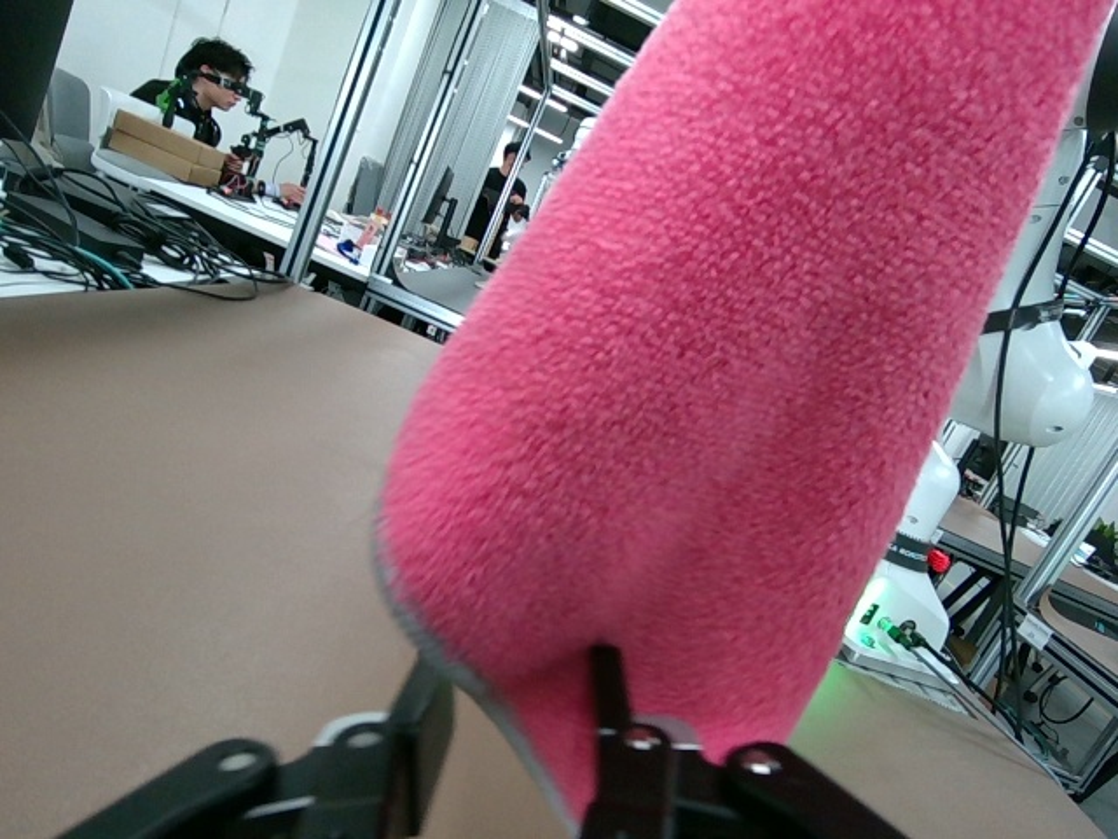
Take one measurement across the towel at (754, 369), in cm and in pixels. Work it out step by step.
Physical size ~ 9.7 cm
Edges: (513, 252), (926, 453)
Size in pixels = sqrt((926 - 513)**2 + (453 - 252)**2) = 459 px
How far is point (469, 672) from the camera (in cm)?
12.7
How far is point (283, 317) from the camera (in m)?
1.116
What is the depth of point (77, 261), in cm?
87.8
